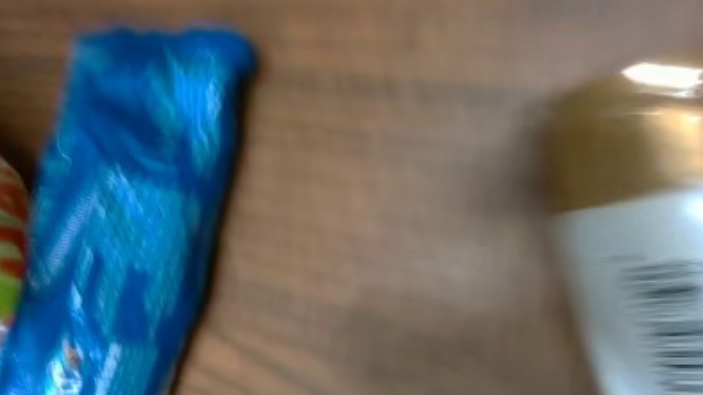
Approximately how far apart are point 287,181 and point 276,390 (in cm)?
6.5

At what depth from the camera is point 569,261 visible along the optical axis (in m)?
0.149

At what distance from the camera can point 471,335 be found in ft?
0.530

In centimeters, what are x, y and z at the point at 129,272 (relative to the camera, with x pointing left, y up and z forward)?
(6.1, -2.1, 16.0)

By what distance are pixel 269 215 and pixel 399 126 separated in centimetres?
4.9

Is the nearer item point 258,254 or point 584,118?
point 584,118

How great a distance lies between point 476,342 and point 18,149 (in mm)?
176

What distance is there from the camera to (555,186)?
15.5 centimetres

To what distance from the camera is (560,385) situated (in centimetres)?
15.3

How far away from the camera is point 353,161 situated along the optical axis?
175 mm

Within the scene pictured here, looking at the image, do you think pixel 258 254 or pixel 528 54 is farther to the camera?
pixel 258 254

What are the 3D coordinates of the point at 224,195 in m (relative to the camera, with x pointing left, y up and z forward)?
(0.041, 0.000, 0.187)

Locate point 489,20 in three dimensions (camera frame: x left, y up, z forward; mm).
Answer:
(-39, 50, 165)

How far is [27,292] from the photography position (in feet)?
0.513

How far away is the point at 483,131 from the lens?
163mm

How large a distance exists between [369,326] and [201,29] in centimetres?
10.4

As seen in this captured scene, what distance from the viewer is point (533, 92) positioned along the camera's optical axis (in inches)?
6.29

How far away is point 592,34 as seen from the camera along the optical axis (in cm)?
15.6

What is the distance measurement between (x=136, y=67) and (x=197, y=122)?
0.082 ft

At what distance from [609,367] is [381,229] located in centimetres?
7.1

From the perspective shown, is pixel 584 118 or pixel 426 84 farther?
pixel 426 84
